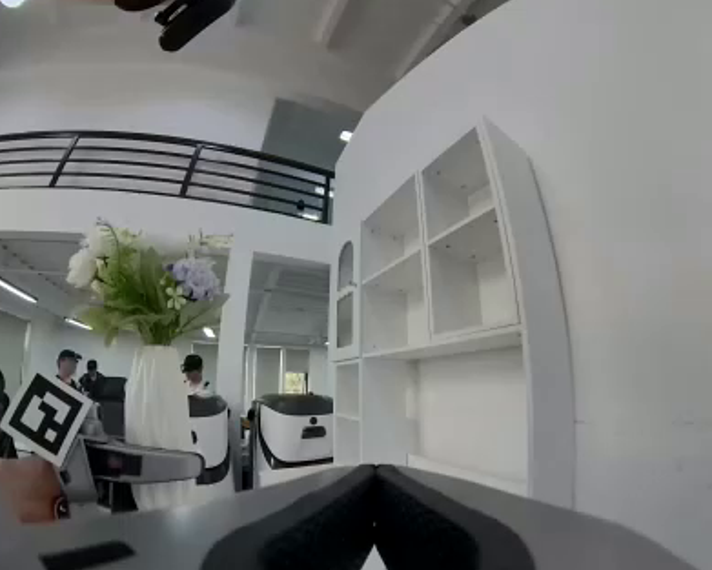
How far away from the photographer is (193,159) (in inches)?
89.97

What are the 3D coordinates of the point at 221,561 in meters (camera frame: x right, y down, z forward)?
(-0.032, 0.059, 0.039)

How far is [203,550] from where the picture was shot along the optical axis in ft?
0.14

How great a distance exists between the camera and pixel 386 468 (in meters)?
0.09

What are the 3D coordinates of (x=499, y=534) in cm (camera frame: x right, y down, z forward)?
(3.6, 6.2, 4.6)

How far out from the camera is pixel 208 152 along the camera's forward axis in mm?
2369

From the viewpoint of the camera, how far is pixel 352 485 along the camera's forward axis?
0.08 meters

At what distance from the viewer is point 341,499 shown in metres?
0.07

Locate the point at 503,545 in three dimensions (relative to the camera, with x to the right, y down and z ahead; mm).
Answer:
(35, 61, 41)

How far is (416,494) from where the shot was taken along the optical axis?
71 millimetres

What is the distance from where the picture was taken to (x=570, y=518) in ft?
0.15

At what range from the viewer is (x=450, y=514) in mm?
57
